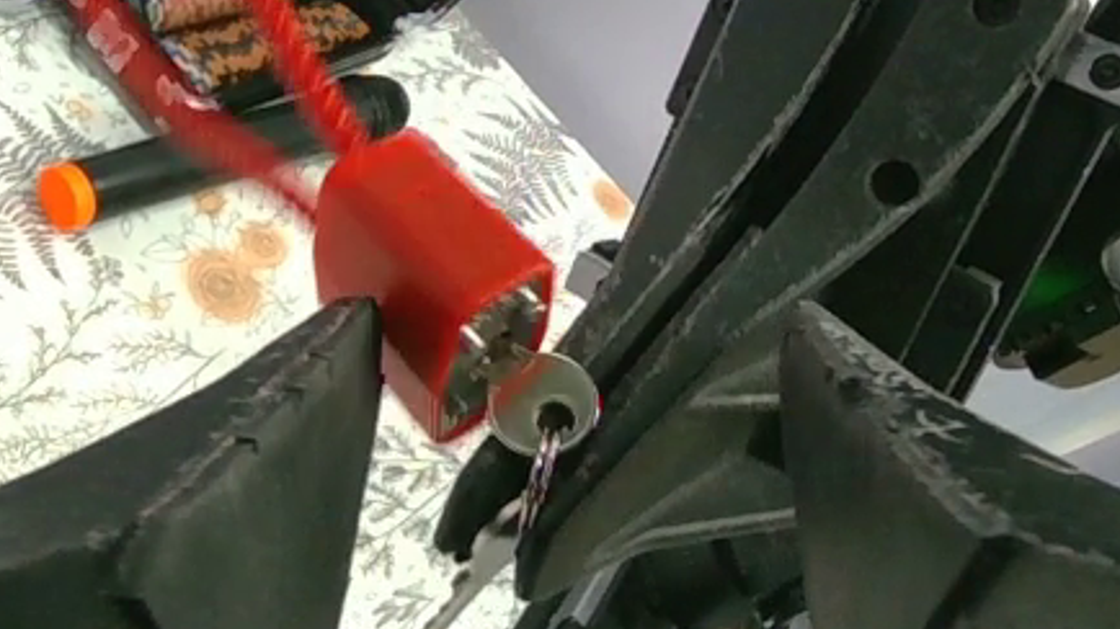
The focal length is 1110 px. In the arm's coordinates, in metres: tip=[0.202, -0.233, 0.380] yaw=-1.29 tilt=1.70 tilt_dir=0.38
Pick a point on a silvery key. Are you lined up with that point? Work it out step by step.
Silvery key: pixel (543, 403)
Where the gripper would land if lowered straight down: (559, 329)
Error right in the image ≈ 0.000 m
Error up in the image ≈ -0.009 m
Image right, in the arm's axes = (cos(yaw), sin(yaw)) = (cos(-1.29), sin(-1.29)) = (0.277, -0.961)
Image up, in the arm's axes = (-sin(yaw), cos(yaw)) = (0.961, 0.277)
Move = error right * image right + error up * image up = 0.000 * (0.277, -0.961) + (-0.009) * (0.961, 0.277) = (-0.009, -0.002) m
Target = tip + move = (0.202, -0.233) + (-0.009, -0.002) = (0.193, -0.235) m
Length of the move = sqrt((-0.009)^2 + (-0.002)^2) = 0.009 m
Lined up (within 0.02 m)? 0.009 < 0.02, so yes
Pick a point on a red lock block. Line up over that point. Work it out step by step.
Red lock block: pixel (427, 274)
Where the gripper would land if lowered straight down: (559, 329)
Error right in the image ≈ -0.022 m
Error up in the image ≈ -0.004 m
Image right, in the arm's axes = (cos(yaw), sin(yaw)) = (cos(-1.29), sin(-1.29)) = (0.277, -0.961)
Image up, in the arm's axes = (-sin(yaw), cos(yaw)) = (0.961, 0.277)
Move = error right * image right + error up * image up = -0.022 * (0.277, -0.961) + (-0.004) * (0.961, 0.277) = (-0.010, 0.020) m
Target = tip + move = (0.202, -0.233) + (-0.010, 0.020) = (0.192, -0.213) m
Length of the move = sqrt((-0.010)^2 + 0.020^2) = 0.022 m
Lined up before the move (within 0.02 m)? 0.022 >= 0.02, so no
